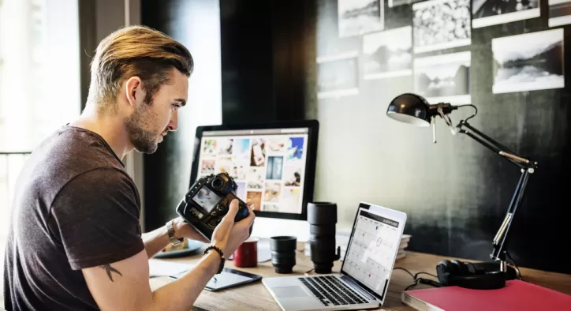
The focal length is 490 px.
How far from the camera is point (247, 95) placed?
6.57ft

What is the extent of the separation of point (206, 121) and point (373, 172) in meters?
0.74

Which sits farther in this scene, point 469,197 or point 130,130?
point 469,197

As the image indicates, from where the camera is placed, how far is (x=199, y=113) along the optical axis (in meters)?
2.08

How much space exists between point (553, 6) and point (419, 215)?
2.42 ft

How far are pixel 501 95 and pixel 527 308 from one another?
69 cm

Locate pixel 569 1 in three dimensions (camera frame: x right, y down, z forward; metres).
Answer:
(0.77, -0.42, 1.34)

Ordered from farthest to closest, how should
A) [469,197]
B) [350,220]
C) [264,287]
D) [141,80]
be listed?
[350,220], [469,197], [264,287], [141,80]

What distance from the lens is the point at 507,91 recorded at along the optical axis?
4.75 ft

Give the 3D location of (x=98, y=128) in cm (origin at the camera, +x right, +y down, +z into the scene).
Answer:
(-39, -6, 104)

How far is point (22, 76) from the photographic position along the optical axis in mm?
1898

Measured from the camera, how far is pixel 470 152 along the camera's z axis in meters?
1.52

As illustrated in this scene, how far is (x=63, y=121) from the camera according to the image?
197cm

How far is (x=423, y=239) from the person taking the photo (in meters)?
1.64

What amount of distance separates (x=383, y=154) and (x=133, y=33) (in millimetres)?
969

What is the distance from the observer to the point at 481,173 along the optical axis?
1504 mm

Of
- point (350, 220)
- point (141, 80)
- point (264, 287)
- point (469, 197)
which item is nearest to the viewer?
point (141, 80)

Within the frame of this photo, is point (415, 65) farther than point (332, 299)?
Yes

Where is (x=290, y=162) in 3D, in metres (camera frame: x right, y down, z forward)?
(0.02, 0.02, 1.55)

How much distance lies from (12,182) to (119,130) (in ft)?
3.71

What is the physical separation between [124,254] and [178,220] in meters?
0.54

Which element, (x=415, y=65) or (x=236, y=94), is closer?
(x=415, y=65)

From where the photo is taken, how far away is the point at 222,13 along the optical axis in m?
1.98
